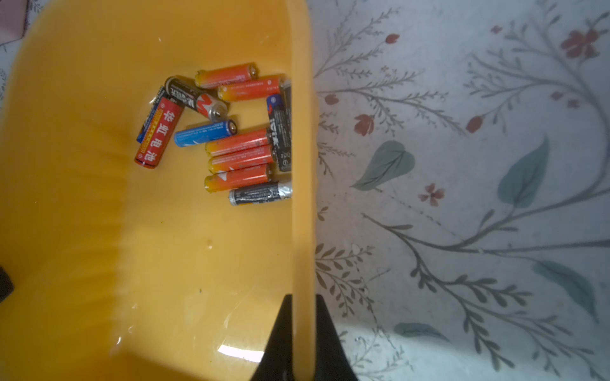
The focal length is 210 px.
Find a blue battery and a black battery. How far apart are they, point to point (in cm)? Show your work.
Blue battery: at (214, 131), depth ≈ 14.1 cm
Black battery: at (276, 109), depth ≈ 12.9 cm
Offset in the image plane ≈ 4.3 cm
Depth offset = 14.1 - 12.9 = 1.2 cm
Distance = sqrt(offset in the image plane^2 + depth offset^2) = sqrt(4.3^2 + 1.2^2) = 4.5 cm
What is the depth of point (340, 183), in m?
0.123
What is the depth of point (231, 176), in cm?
13.7
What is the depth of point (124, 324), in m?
0.155
